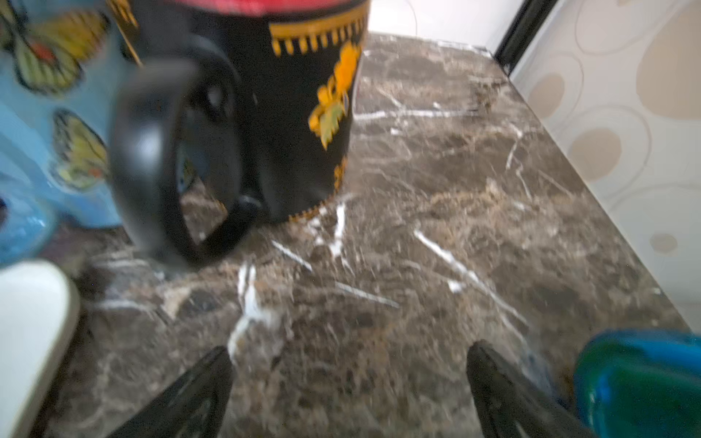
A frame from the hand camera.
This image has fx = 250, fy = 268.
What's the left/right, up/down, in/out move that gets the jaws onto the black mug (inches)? 1.5 in left / 3.3 in up / 1.4 in forward.
